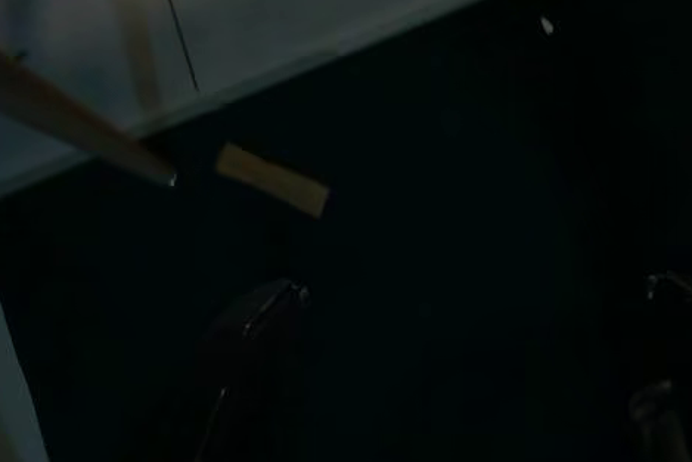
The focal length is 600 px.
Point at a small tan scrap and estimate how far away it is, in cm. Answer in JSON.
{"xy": [272, 180], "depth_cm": 71.8}
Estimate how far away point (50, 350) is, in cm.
77.1
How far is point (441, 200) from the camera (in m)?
0.69
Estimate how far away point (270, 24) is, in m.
0.72
